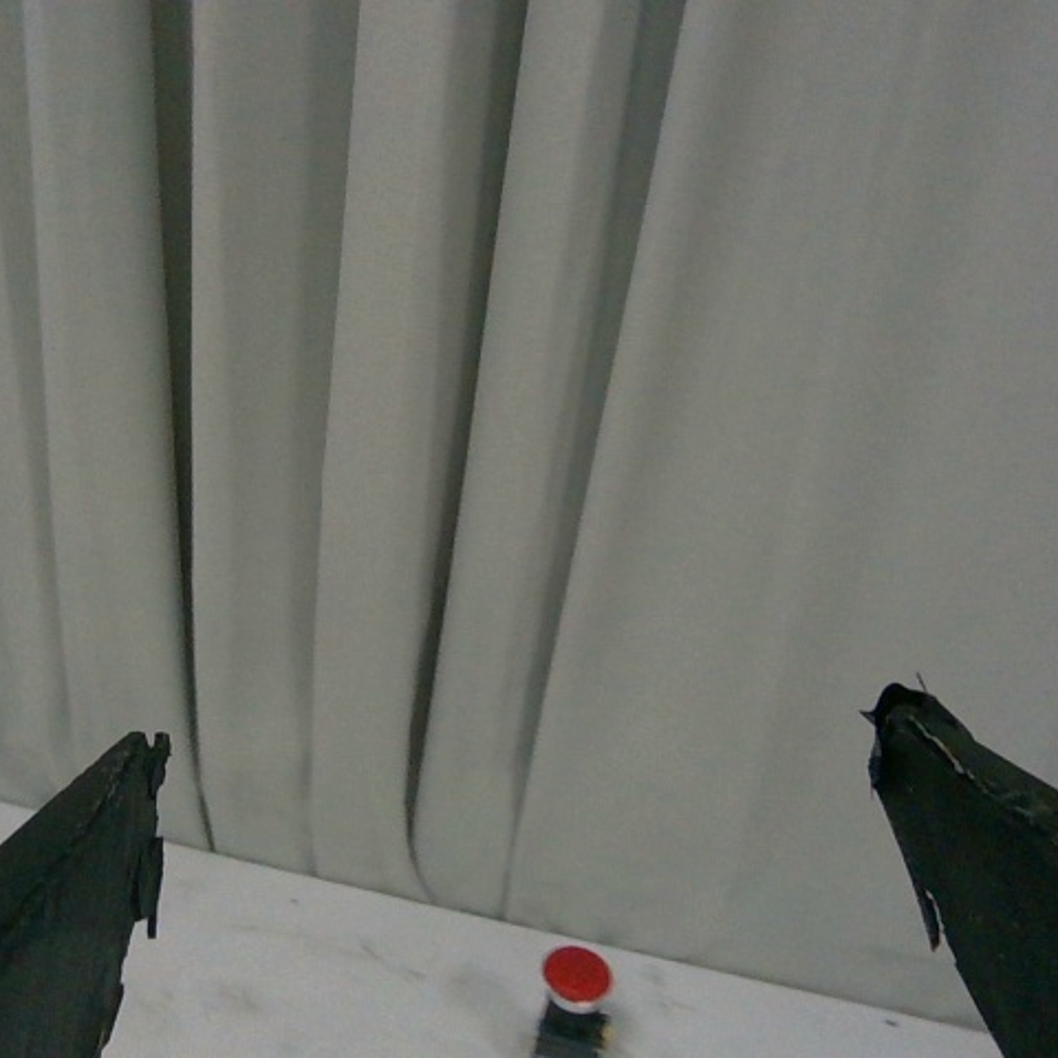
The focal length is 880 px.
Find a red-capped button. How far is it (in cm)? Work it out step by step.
Location: (574, 970)
Opposite edges: (552, 953), (600, 1001)
Apparent size = √((600 − 552)² + (1001 − 953)²) = 68 px
Physical size ≈ 3.5 cm
Distance from the camera = focal length × physical size ÷ apparent size = 880 × 3.5 ÷ 68 = 45.3 cm
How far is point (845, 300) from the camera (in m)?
0.43
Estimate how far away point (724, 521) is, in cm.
47.8
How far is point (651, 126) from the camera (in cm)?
43.2
